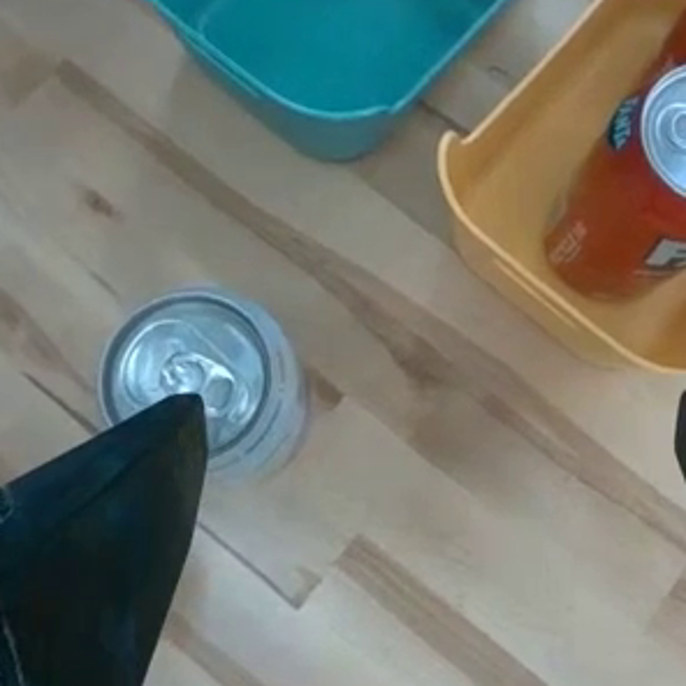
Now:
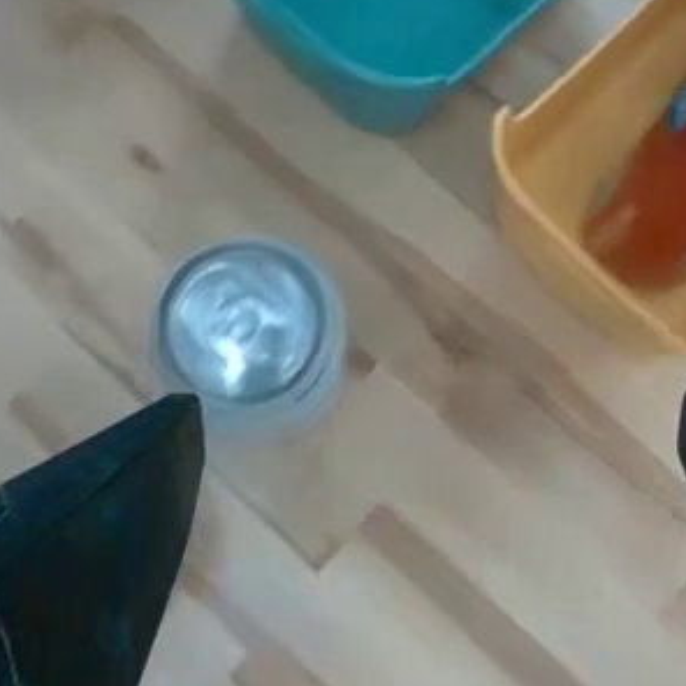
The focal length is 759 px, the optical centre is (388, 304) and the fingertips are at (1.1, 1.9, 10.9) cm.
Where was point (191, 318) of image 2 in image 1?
[139, 373]
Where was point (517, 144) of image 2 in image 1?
[466, 168]
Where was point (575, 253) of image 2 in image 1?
[529, 277]
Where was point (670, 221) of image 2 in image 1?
[619, 238]
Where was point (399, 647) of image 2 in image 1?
[383, 680]
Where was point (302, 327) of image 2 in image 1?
[251, 376]
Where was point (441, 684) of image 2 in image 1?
out of view
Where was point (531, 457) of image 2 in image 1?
[503, 479]
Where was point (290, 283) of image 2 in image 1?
[236, 334]
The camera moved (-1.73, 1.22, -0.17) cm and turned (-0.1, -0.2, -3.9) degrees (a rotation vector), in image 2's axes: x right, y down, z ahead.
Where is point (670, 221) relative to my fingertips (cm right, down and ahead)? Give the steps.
Match in image 1: (619, 238)
Lens distortion: small
Corrected for the turn = (619, 238) rotated by (0.1, 0.2, 3.9) degrees = (626, 253)
Shift in x = 626 − 670 = -44 px
Pixels from centre = 626 − 388 = 238 px
Depth = (focal length × move right − pixels from centre × move ahead) / shift = (759 × (-1.73) − 238 × (-0.17)) / (-44) = (-1313.07 − (-40.46)) / (-44) = -1272.61 / (-44) = 28.9 cm
Right of the camera = (x − centre x) × depth / focal length = (670 − 388) × 28.9 / 759 = 10.7 cm
Down from the camera = (y − centre y) × depth / focal length = (221 − 304) × 28.9 / 759 = -3.2 cm
From the fingertips = (right, down, depth) − fingertips = (10.7, -3.2, 28.9) − (1.1, 1.9, 10.9) = (9.6, -5.1, 18.0) cm
Between the fingers? no
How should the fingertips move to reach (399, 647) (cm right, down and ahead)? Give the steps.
Match in image 1: (383, 680)
Lens distortion: small
Corrected for the turn = (383, 680) rotated by (0.1, 0.2, 3.9) degrees = (360, 677)
Shift in x = 360 − 399 = -39 px
Pixels from centre = 360 − 388 = -28 px
Depth = (focal length × move right − pixels from centre × move ahead) / shift = (759 × (-1.73) − (-28) × (-0.17)) / (-39) = (-1313.07 − 4.76) / (-39) = -1317.83 / (-39) = 33.8 cm
Right of the camera = (x − centre x) × depth / focal length = (399 − 388) × 33.8 / 759 = 0.5 cm
Down from the camera = (y − centre y) × depth / focal length = (647 − 304) × 33.8 / 759 = 15.3 cm
From the fingertips = (right, down, depth) − fingertips = (0.5, 15.3, 33.8) − (1.1, 1.9, 10.9) = (-0.6, 13.4, 22.9) cm
Between the fingers? no
